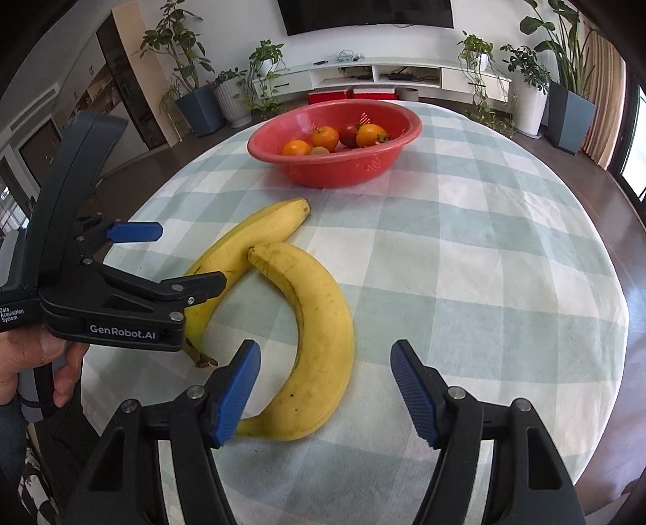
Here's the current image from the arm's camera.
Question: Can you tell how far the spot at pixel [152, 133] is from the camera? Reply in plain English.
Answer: Roughly 215.7 cm from the viewpoint.

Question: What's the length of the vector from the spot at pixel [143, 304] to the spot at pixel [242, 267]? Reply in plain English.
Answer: Estimated: 9.6 cm.

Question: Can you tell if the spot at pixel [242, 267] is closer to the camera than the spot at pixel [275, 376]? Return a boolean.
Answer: False

